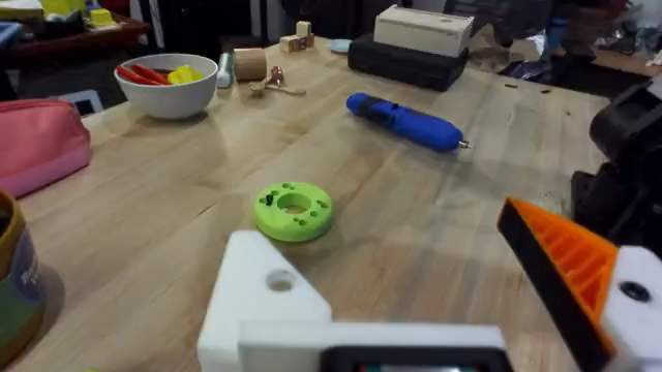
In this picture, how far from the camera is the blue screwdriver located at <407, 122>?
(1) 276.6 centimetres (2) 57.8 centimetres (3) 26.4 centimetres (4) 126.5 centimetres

2

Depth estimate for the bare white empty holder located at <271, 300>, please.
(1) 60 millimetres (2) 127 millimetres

2

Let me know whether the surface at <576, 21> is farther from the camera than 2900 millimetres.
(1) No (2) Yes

1

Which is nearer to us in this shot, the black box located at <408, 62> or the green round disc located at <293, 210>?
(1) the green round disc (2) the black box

1

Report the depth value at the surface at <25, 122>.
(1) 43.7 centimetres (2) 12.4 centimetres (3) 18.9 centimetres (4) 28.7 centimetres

1

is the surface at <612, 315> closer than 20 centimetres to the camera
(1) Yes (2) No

1

